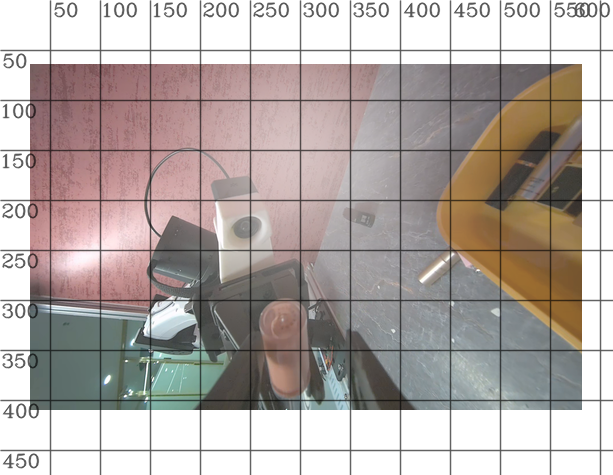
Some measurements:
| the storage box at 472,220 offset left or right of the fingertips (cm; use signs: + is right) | 21.5 |
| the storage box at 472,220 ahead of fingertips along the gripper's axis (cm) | 16.6 |
